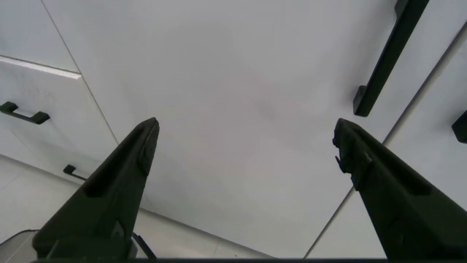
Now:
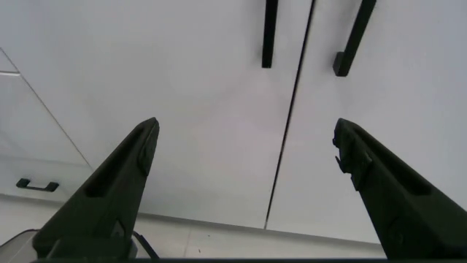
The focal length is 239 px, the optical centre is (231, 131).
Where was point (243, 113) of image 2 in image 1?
[304, 151]
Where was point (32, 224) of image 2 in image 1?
hidden
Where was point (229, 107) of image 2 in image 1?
[290, 142]
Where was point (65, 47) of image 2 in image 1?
[129, 59]
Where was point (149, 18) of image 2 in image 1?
[222, 43]
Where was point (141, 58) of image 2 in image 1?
[205, 80]
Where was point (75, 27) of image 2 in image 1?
[143, 42]
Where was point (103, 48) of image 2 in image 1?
[167, 66]
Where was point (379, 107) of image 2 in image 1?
out of view
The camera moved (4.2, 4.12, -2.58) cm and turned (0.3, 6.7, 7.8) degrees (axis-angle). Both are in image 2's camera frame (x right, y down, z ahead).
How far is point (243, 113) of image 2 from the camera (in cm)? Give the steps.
Same point in image 1: (304, 151)
Lens distortion: small
Corrected for the turn = (304, 151) rotated by (-0.3, -6.7, -7.8) degrees = (277, 144)
Shift in x = 277 - 243 = 34 px
Pixels from centre = 277 - 231 = 46 px
Depth = (focal length * move right - pixels from centre * move ahead) / shift = (239 * 4.2 - 46 * (-2.58)) / 34 = (1003.8 - (-118.68)) / 34 = 1122.48 / 34 = 33.0 cm
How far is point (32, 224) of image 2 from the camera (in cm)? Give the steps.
Same point in image 1: hidden, so can't triangulate
Depth: about 68.1 cm
